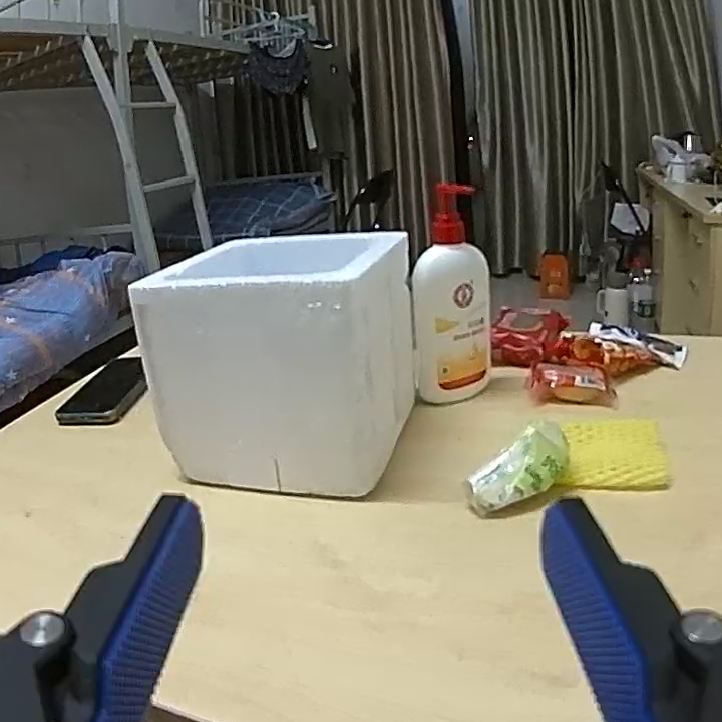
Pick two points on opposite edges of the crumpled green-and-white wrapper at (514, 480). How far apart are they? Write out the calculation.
Real span ≈ 7.9 cm
Endpoints: (476, 513), (564, 437)
Apparent span = √((564 − 476)² + (513 − 437)²) = 116 px
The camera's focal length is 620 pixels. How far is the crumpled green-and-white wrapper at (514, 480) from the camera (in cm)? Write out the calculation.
Depth = focal length × real span ÷ apparent span = 620 × 7.9 ÷ 116 = 42.2 cm
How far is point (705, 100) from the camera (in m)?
3.098
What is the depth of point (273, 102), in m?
4.000
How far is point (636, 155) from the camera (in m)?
3.392
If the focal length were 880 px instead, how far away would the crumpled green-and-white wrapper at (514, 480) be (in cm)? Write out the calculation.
Depth = focal length × real span ÷ apparent span = 880 × 7.9 ÷ 116 = 59.9 cm
